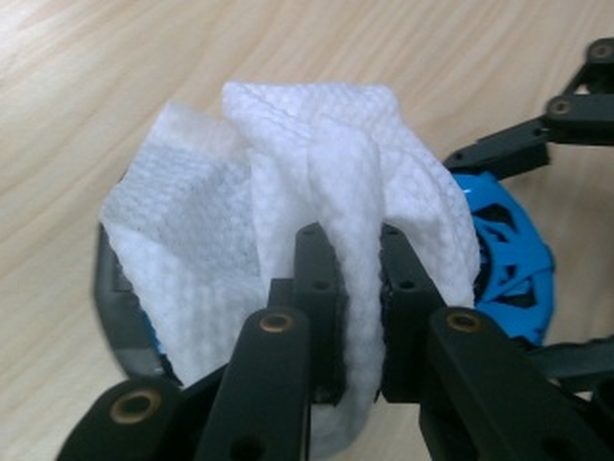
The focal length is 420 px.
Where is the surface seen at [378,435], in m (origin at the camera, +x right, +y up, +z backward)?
(0.023, -0.067, -0.135)

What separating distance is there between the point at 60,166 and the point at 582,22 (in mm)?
282

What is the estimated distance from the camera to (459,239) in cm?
10.6

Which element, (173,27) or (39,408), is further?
(173,27)

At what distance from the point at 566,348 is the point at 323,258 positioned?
75mm

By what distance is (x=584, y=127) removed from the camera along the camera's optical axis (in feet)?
0.457

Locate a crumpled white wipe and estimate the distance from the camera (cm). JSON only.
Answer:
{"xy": [284, 193], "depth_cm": 10.4}

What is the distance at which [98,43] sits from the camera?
17.7 centimetres

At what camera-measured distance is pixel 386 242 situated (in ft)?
0.293

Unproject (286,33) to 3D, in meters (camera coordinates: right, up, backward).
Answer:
(-0.010, 0.093, -0.197)

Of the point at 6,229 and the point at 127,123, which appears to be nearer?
the point at 6,229

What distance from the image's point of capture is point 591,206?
7.34 inches

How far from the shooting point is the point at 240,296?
0.305 feet

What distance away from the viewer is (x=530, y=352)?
0.386 feet

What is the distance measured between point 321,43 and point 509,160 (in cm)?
10.4

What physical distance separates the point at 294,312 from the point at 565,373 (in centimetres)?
8.3

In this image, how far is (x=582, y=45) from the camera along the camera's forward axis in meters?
0.230

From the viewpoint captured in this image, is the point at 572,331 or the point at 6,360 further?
the point at 572,331
